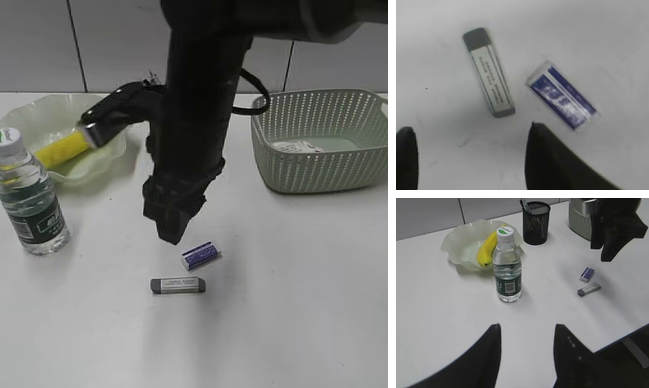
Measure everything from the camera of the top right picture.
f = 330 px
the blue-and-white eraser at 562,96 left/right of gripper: Right
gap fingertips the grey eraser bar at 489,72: 10.0 cm
